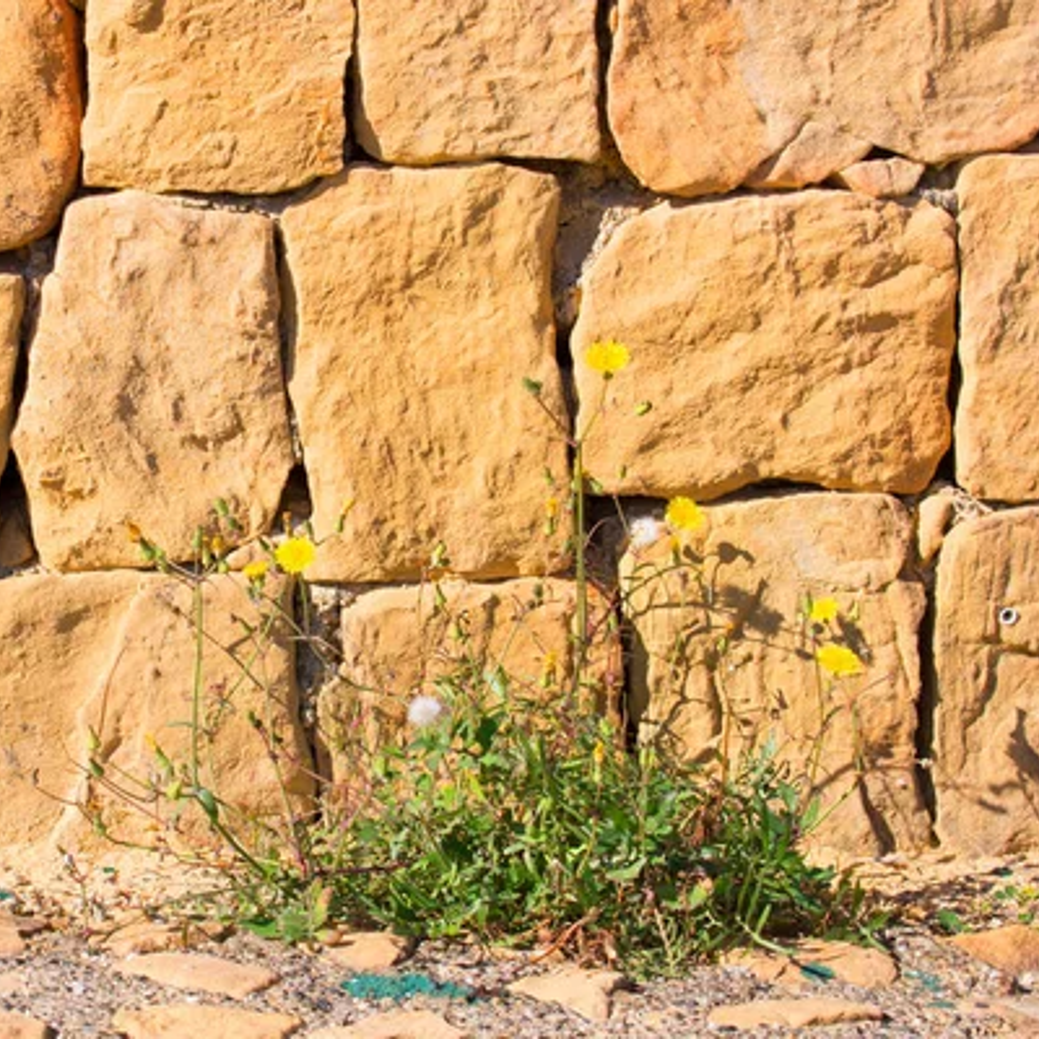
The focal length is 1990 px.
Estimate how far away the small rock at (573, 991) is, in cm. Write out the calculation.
Edge pixels: (510, 983), (609, 1018)
Physical size ~ 15.1 cm
Apparent size = sqrt((609 - 510)**2 + (1018 - 983)**2) = 105 px
Depth = focal length * physical size / apparent size = 1990 * 15.1 / 105 = 286.2 cm
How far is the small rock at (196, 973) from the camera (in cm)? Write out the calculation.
Edge pixels: (118, 962), (273, 984)
Physical size ~ 23.1 cm
Apparent size = sqrt((273 - 118)**2 + (984 - 962)**2) = 157 px
Depth = focal length * physical size / apparent size = 1990 * 23.1 / 157 = 292.8 cm
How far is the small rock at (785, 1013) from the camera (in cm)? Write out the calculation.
Edge pixels: (707, 1019), (878, 1008)
Physical size ~ 23.9 cm
Apparent size = sqrt((878 - 707)**2 + (1019 - 1008)**2) = 171 px
Depth = focal length * physical size / apparent size = 1990 * 23.9 / 171 = 278.1 cm
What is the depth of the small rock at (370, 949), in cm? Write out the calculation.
Edge pixels: (324, 950), (406, 953)
Physical size ~ 12.5 cm
Apparent size = sqrt((406 - 324)**2 + (953 - 950)**2) = 82 px
Depth = focal length * physical size / apparent size = 1990 * 12.5 / 82 = 303.4 cm
